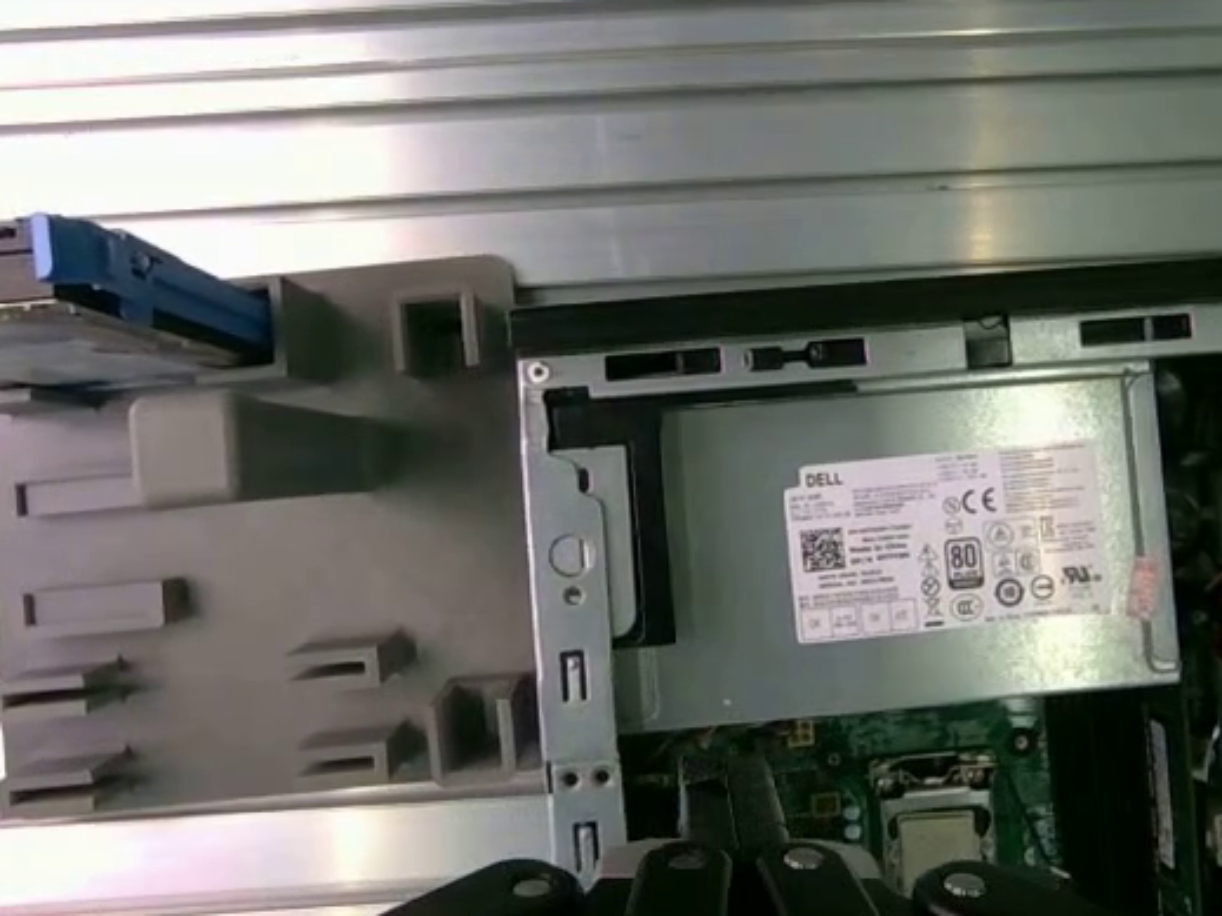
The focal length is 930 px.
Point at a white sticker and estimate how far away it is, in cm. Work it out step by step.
Position in the image: (950, 540)
Edges: (789, 557), (1100, 526)
Size in pixels = sqrt((1100 - 789)**2 + (557 - 526)**2) = 313 px
Actual size ~ 7.6 cm
Distance from the camera = focal length * actual size / size in pixels = 930 * 7.6 / 313 = 22.6 cm
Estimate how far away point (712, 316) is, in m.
0.215
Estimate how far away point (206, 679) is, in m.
0.367
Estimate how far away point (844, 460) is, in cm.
22.4
